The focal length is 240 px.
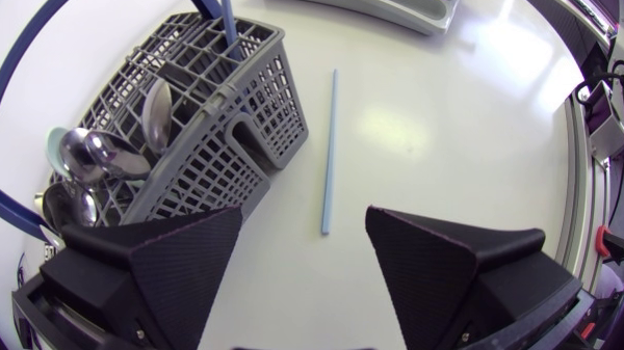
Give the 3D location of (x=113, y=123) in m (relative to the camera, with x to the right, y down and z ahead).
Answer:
(-0.132, -0.031, 0.114)

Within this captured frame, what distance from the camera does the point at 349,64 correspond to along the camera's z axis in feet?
0.825

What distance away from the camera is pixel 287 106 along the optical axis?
16.6 cm

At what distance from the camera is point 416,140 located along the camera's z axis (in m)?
0.208

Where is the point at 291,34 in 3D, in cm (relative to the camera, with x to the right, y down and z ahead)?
(-2.7, -19.6, 28.8)

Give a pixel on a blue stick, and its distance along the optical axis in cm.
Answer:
(331, 150), 21.6 cm

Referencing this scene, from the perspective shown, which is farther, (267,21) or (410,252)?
(267,21)

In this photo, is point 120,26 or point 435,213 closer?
point 435,213

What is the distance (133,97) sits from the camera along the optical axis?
0.118 m

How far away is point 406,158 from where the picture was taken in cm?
20.4

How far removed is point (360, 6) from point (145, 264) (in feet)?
1.190

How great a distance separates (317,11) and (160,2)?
477 millimetres

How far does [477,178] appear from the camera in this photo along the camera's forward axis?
0.608ft

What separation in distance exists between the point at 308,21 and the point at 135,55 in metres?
0.248

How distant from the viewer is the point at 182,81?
119 millimetres

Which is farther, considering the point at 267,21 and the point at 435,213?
the point at 267,21

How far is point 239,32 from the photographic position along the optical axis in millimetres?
126

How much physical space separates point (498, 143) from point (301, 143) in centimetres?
21.0
